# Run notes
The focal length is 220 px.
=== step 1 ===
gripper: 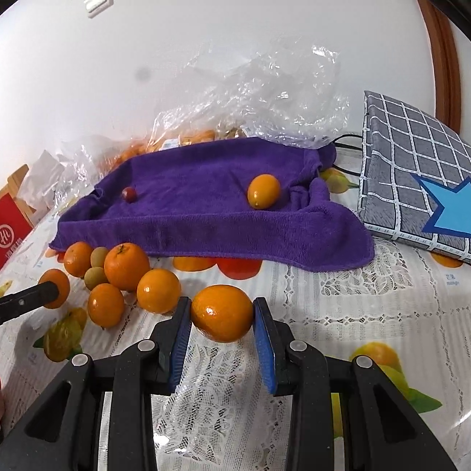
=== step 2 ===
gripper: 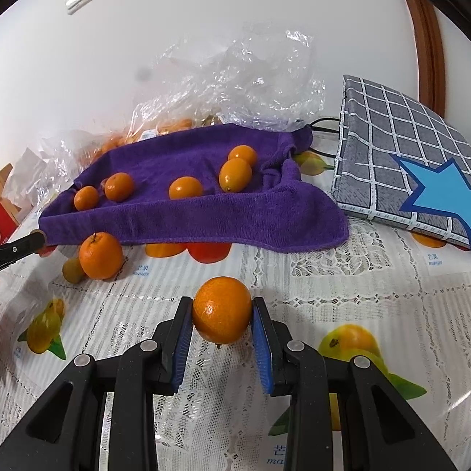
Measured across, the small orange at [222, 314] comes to thirty millimetres.
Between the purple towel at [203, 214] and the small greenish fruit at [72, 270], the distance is one hundred thirty-eight millimetres.
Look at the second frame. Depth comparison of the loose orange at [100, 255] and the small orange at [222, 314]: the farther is the loose orange.
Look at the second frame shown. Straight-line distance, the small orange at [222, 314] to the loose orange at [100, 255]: one hundred twenty-three millimetres.
